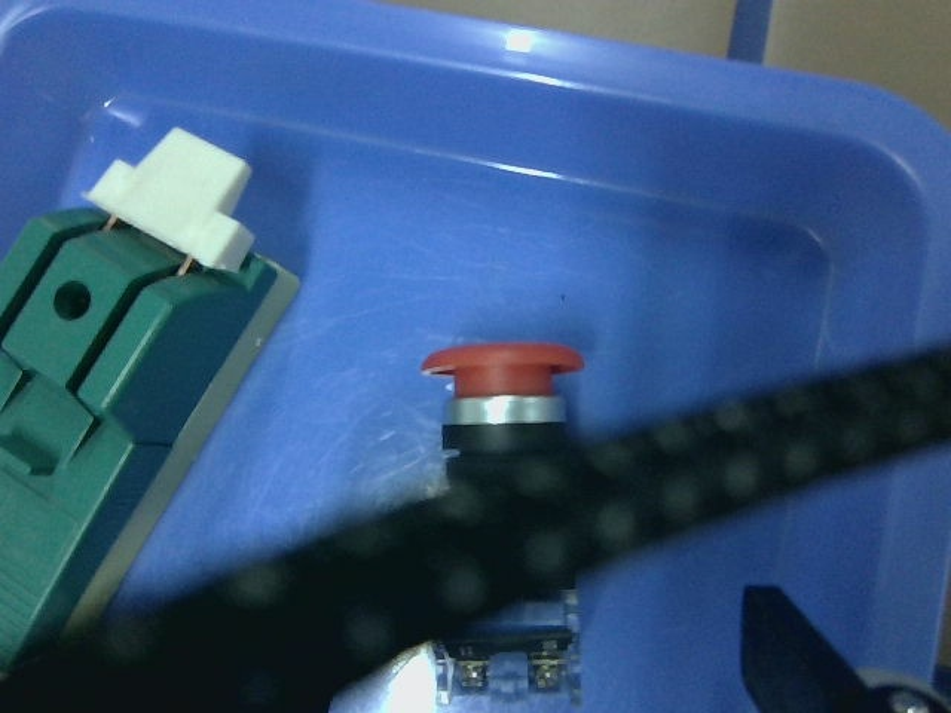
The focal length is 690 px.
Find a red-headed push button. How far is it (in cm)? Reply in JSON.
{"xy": [507, 367], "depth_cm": 15.5}
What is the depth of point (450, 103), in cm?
17.6
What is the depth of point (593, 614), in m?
0.170
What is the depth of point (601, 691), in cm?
16.7
